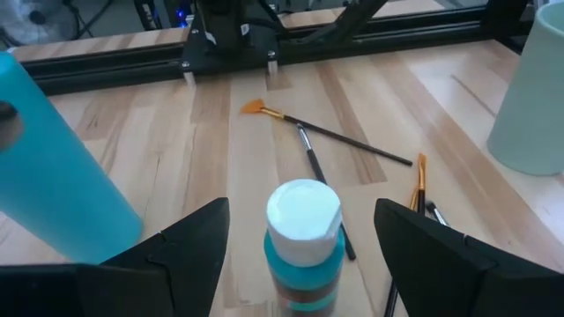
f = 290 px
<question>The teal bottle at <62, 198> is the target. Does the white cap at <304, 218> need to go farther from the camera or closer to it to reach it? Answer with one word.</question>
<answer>Farther</answer>
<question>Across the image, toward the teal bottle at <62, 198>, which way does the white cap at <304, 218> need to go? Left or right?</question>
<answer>Left</answer>
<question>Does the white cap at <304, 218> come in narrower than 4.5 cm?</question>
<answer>Yep</answer>
